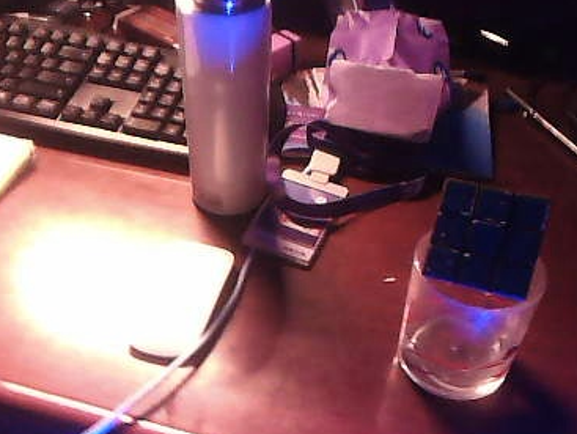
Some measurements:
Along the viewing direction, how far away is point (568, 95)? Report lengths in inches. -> 30.1 inches
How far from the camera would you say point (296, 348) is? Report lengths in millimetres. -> 495 millimetres
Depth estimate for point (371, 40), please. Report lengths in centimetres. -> 65.5 centimetres
